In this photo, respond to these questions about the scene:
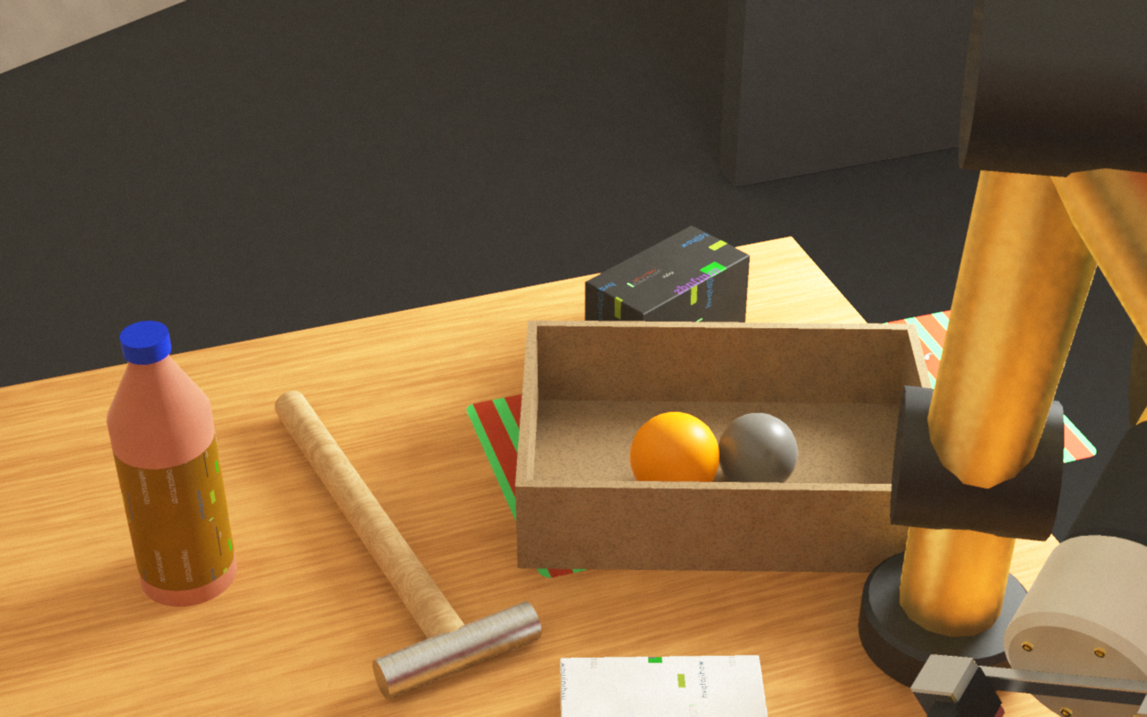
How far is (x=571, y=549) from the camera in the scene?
1149 millimetres

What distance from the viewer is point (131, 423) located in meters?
1.047

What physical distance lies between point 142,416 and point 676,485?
1.164 feet

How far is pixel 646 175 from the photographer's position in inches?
130.86

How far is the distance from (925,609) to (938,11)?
2.355 m

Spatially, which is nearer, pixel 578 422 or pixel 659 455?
pixel 659 455

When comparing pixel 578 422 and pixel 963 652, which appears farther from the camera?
pixel 578 422

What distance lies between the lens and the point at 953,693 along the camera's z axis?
0.698 metres

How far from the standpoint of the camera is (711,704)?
1.019 metres

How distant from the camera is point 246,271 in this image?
9.958 ft

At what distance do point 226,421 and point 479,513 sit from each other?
0.233 metres

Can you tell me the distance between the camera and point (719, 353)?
1285mm

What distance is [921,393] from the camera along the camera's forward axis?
1.003m

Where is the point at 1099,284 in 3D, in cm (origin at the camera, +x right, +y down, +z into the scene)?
(95.5, -13.4, 299.2)

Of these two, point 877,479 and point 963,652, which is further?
point 877,479

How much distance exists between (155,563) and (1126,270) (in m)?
0.668

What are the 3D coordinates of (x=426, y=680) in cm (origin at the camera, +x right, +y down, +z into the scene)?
(-9.5, 20.7, 106.0)
